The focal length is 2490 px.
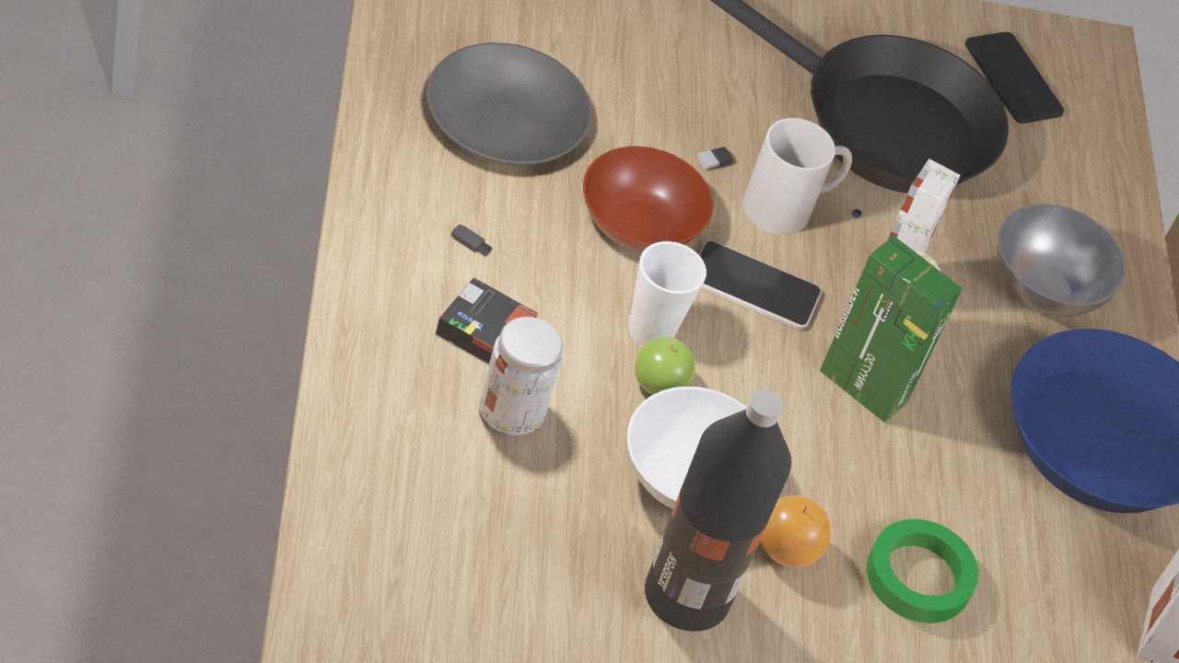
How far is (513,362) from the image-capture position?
2.461 meters

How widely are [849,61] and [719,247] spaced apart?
35.3 centimetres

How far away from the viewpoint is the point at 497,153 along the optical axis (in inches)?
109.79

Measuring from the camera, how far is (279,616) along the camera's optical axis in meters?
2.355

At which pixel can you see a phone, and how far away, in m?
(1014,77), 3.037 m

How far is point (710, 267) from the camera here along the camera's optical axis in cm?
273.8

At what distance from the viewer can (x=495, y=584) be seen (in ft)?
7.962

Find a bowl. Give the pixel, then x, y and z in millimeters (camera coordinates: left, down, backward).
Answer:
(508, 103), at (92, -260, -2842)

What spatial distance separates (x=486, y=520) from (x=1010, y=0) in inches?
93.88

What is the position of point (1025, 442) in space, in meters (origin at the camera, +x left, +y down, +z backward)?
(-0.461, 0.117, -2.635)

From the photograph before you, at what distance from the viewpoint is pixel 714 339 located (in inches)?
105.65

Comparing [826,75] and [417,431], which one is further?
[826,75]

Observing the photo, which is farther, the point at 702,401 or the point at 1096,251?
the point at 1096,251

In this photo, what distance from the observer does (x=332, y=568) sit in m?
2.401

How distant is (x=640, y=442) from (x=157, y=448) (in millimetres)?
1204

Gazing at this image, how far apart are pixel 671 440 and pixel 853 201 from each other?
17.53 inches

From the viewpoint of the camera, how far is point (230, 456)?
3562 mm

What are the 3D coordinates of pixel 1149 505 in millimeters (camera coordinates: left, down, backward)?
(-583, 182, -2596)

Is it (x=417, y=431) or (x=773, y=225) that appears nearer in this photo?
(x=417, y=431)
